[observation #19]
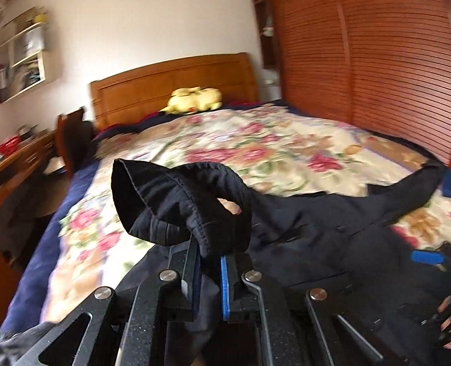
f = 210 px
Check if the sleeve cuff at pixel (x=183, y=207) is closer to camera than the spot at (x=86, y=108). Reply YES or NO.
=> YES
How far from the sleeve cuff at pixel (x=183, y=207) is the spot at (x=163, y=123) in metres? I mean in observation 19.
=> Straight line: 1.41 m.
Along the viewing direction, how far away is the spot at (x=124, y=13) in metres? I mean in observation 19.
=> Somewhere near 1.22 m.
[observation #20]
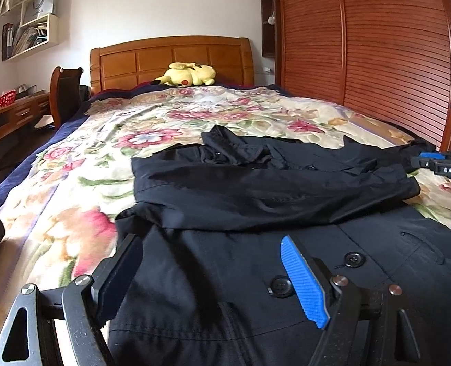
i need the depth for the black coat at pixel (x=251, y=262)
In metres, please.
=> 0.21 m, roughly.
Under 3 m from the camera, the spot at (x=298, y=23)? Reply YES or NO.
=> YES
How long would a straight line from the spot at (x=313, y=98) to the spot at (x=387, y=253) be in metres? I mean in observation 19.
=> Best guess: 1.27 m.
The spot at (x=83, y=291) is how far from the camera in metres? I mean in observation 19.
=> It's 0.33 m away.
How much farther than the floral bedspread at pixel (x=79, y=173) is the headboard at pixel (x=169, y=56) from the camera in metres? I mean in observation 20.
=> Roughly 1.11 m farther from the camera.
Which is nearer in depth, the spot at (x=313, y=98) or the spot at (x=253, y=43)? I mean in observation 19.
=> The closer one is the spot at (x=313, y=98).
